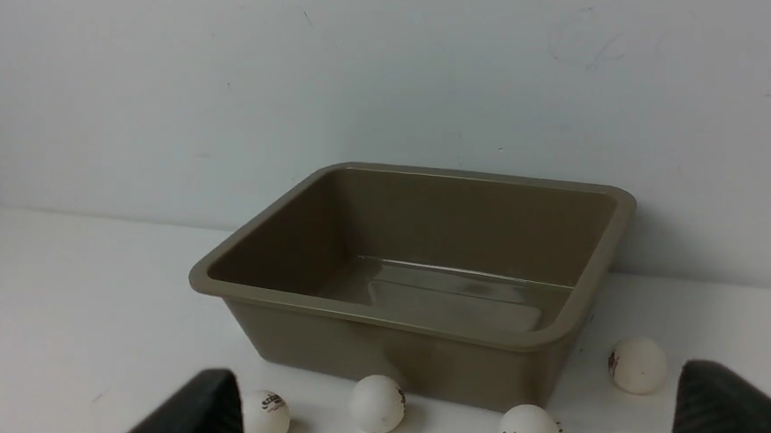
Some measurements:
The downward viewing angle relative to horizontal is 27°.
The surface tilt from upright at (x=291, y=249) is 14°.
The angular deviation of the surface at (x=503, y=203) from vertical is 7°.
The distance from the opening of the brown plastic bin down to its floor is 9cm.
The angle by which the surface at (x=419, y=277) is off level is 2°.
